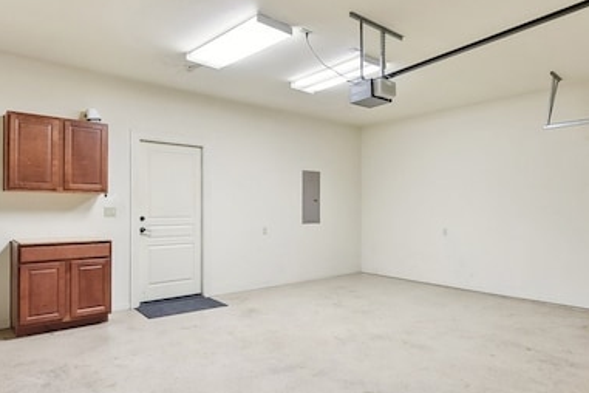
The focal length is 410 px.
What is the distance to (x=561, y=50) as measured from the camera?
3.61m

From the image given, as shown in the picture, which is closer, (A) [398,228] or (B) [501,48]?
(B) [501,48]

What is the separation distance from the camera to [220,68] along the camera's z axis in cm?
474

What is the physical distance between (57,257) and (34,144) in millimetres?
1150

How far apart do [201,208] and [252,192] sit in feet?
2.73

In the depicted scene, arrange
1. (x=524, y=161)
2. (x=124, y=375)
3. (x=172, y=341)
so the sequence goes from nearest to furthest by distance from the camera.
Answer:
1. (x=124, y=375)
2. (x=172, y=341)
3. (x=524, y=161)

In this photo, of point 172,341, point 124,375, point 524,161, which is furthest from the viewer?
point 524,161

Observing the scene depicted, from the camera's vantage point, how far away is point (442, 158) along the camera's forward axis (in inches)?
244

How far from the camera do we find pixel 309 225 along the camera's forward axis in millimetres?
7096

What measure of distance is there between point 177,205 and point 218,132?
3.91 feet

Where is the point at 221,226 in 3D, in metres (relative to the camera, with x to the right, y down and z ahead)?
(-0.99, 0.45, 6.15)

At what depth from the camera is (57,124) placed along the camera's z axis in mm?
4684

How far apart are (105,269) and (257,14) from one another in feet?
10.1

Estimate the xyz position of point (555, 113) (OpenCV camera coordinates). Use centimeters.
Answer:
(331, -105, 469)

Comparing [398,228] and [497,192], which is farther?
[398,228]

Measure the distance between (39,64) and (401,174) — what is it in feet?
16.6

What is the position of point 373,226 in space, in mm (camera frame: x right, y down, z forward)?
(1538, 577, 7513)

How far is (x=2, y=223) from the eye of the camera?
15.4 feet

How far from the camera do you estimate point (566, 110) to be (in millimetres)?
4590

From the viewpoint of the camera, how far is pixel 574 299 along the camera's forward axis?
4.45 m

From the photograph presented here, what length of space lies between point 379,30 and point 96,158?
3325 millimetres

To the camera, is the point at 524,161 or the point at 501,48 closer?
the point at 501,48

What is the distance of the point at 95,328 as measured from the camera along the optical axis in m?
4.55
